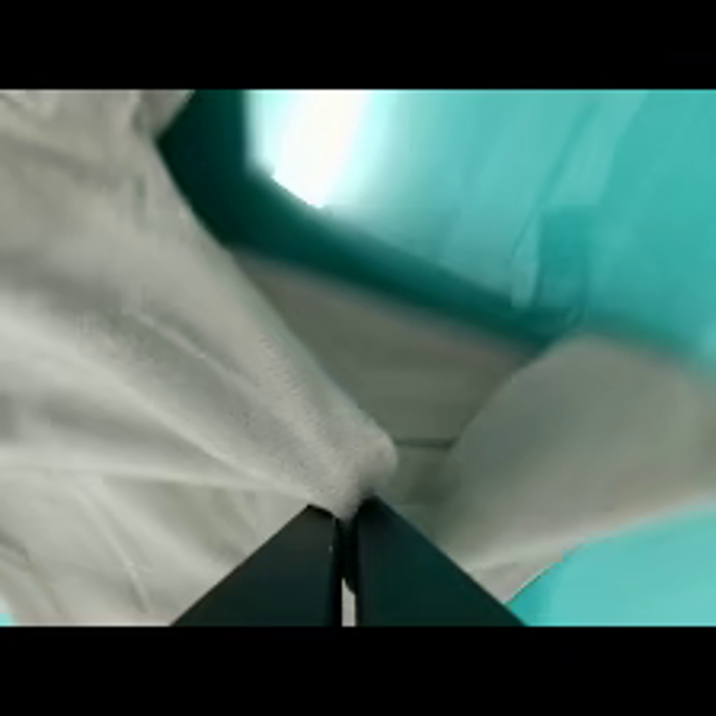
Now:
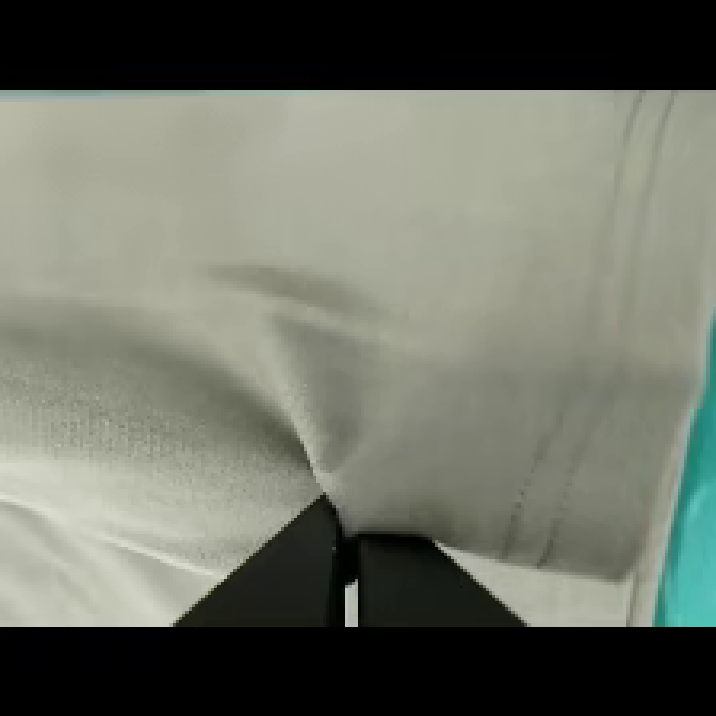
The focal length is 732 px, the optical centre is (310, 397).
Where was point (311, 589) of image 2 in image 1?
on the gripper
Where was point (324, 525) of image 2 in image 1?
on the gripper
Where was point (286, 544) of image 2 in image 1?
on the gripper
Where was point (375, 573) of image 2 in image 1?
on the gripper
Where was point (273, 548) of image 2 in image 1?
on the gripper
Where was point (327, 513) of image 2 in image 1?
on the gripper
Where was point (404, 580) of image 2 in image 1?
on the gripper
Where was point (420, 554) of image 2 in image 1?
on the gripper
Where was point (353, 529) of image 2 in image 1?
on the gripper
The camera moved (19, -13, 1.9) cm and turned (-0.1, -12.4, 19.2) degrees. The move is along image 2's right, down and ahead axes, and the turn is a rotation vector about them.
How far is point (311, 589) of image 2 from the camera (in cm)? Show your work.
In image 1: it moves with the camera, so can't triangulate
Depth by eye ≈ 11.6 cm
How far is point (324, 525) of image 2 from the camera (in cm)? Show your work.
In image 1: it moves with the camera, so can't triangulate
Depth by eye ≈ 14.1 cm
